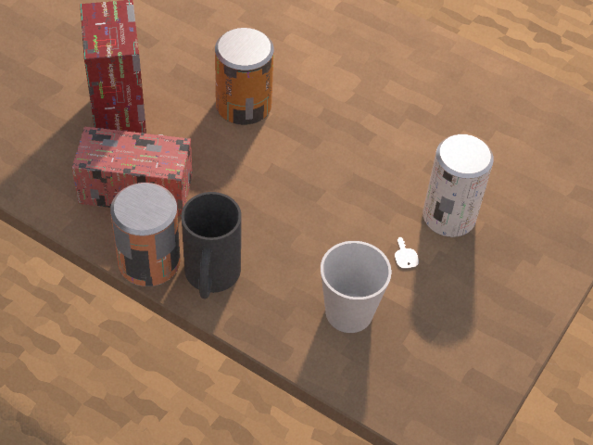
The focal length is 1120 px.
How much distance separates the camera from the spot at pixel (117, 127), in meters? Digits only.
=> 1.40
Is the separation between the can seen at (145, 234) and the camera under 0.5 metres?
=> No
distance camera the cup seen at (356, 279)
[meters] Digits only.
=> 1.30
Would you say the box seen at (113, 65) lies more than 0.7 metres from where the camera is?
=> Yes
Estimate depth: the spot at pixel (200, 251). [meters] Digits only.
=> 1.25
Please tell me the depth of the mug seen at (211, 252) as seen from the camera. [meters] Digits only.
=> 1.25
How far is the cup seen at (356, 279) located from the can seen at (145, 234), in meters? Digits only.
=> 0.25
